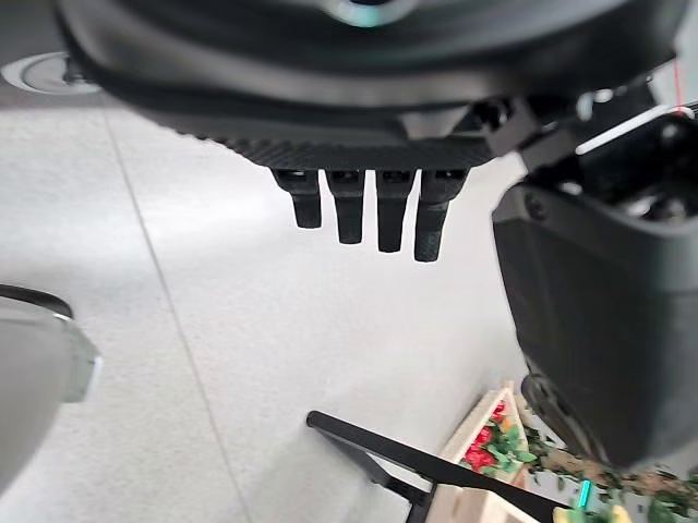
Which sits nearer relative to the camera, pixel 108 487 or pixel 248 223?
pixel 108 487

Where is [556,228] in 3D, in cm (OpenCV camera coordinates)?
(3.8, -0.9, 6.6)

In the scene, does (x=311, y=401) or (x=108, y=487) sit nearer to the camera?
(x=108, y=487)

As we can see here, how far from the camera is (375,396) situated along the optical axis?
886 millimetres

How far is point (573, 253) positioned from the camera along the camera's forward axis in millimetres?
65

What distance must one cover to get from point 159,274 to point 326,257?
35.3 cm

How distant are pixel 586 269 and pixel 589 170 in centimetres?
1.9

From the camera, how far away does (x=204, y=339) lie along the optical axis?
0.557 m

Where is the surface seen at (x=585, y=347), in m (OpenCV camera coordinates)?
(0.049, 0.017, 0.074)

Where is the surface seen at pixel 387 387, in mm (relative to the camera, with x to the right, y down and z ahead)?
(64, 324, 926)

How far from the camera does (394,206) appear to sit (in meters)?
0.144

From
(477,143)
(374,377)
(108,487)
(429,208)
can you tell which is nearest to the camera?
(477,143)

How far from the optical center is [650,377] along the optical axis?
65mm

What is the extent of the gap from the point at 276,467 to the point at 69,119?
0.668 meters

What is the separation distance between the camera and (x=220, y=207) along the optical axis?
1.929 ft

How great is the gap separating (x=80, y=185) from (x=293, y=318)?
0.408 metres

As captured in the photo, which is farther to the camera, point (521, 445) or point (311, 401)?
point (521, 445)

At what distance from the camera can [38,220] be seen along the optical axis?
1.351 ft

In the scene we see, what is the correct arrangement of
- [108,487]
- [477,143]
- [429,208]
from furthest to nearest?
[108,487] → [429,208] → [477,143]

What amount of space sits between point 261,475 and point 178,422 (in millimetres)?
206

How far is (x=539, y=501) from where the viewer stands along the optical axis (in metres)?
0.421

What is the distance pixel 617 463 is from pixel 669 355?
4.1 centimetres

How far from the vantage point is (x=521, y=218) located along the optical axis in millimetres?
73
